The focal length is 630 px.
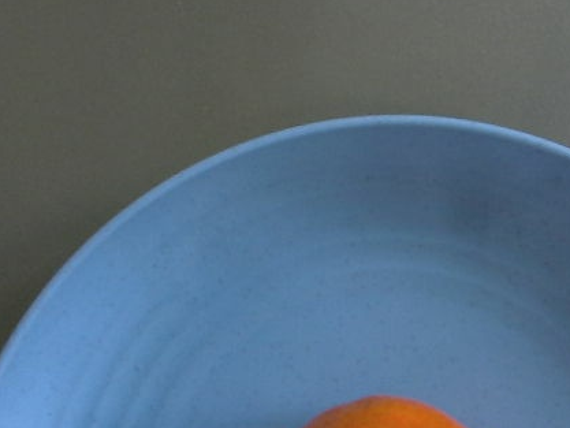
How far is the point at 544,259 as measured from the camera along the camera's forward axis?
0.173m

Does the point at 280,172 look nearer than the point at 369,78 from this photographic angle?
Yes

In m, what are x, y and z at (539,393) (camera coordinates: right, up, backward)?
(0.072, -0.051, -0.176)

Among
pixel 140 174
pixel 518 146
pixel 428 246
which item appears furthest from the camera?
pixel 140 174

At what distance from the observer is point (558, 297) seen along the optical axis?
174mm

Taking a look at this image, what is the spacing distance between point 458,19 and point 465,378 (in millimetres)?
111

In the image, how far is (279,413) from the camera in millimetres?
185

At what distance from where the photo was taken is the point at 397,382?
0.182m

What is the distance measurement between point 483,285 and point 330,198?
5.1cm

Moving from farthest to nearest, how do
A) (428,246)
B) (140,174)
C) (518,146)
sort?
1. (140,174)
2. (428,246)
3. (518,146)

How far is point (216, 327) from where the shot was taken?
0.606ft

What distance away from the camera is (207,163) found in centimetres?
16.8

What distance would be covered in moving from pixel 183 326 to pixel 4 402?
0.156 ft

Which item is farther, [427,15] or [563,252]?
[427,15]

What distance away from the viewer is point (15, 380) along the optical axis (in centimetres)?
16.3

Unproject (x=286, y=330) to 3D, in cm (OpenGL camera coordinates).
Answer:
(0.0, -3.4, -18.7)

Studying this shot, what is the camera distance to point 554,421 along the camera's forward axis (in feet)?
0.573

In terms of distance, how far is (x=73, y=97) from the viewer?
0.209m

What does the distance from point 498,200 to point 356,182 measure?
4.0 centimetres

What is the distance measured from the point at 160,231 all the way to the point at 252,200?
2.6 cm

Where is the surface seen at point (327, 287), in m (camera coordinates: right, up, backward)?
(0.012, -0.022, -0.185)

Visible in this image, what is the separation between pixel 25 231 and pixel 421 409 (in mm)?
134
